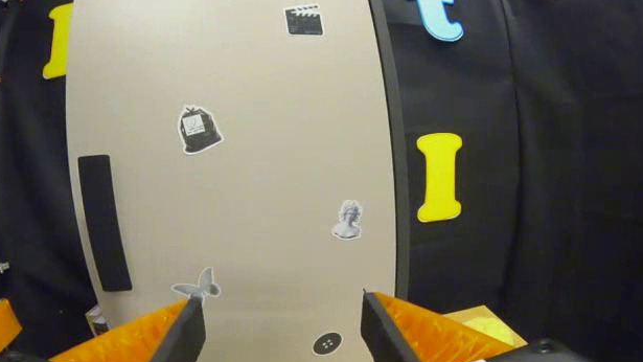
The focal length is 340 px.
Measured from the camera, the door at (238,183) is 11.5 in away.
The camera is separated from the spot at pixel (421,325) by 4.4 in.
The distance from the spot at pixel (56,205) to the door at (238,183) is 31.0 in.
